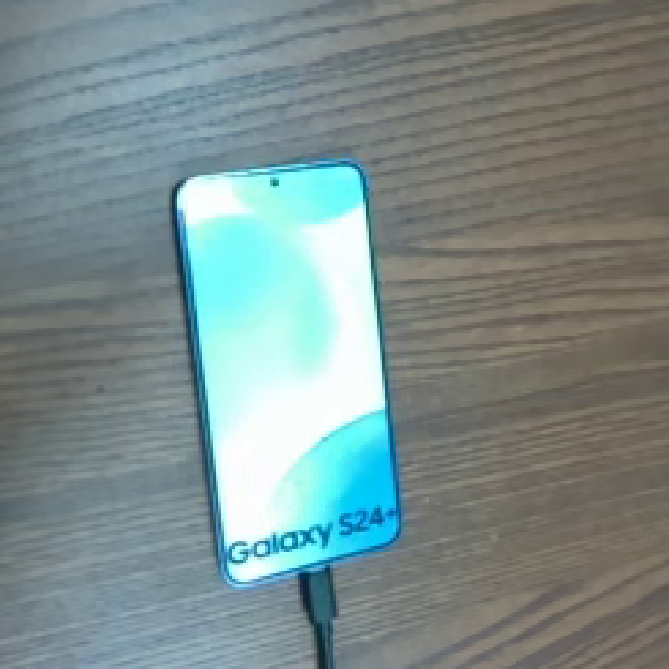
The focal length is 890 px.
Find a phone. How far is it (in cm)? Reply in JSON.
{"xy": [277, 219], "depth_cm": 33.8}
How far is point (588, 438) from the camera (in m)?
0.40
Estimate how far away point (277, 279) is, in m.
0.34
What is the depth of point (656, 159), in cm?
41.2
